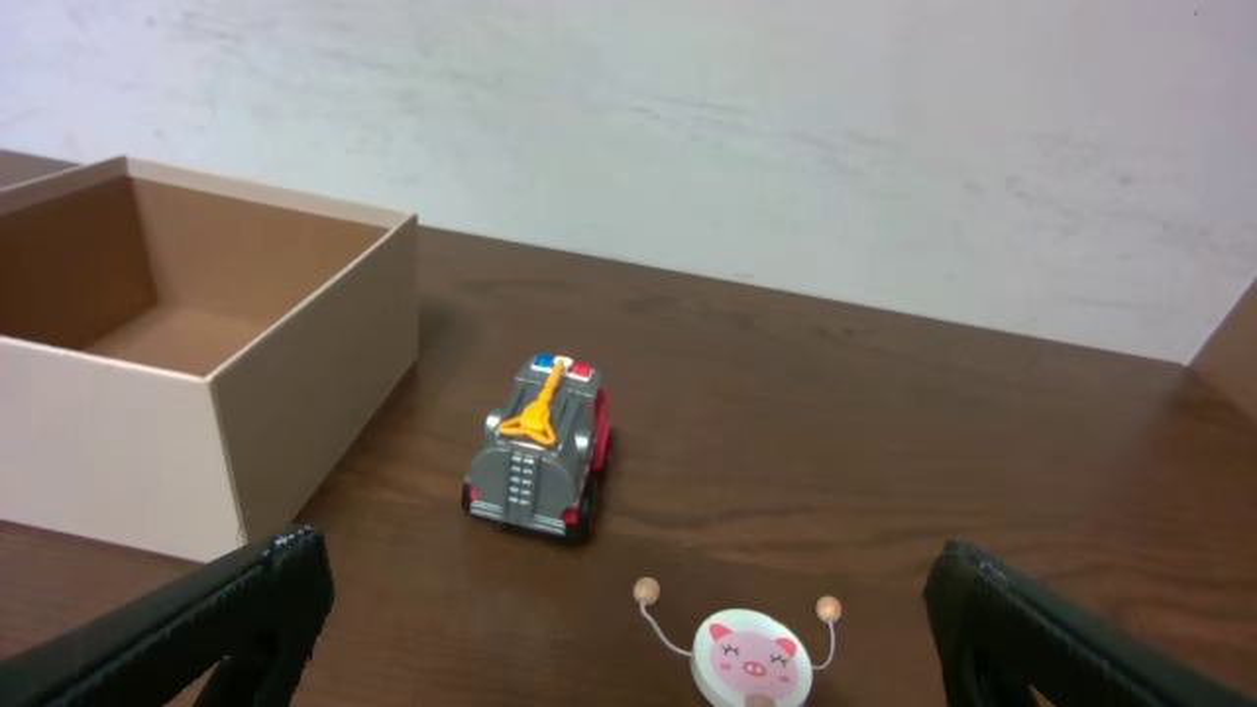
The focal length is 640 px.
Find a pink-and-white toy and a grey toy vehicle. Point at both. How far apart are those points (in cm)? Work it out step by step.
Pink-and-white toy: pixel (753, 666), depth ≈ 26.0 cm
Grey toy vehicle: pixel (535, 480), depth ≈ 27.4 cm
Difference across the image ≈ 11.7 cm
Depth difference = 27.4 − 26.0 = 1.4 cm
Straight-line distance = √(difference across the image² + depth difference²) = √(11.7² + 1.4²) = 11.8 cm
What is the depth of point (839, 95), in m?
0.525
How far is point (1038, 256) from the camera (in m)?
0.581
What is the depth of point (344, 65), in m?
0.545
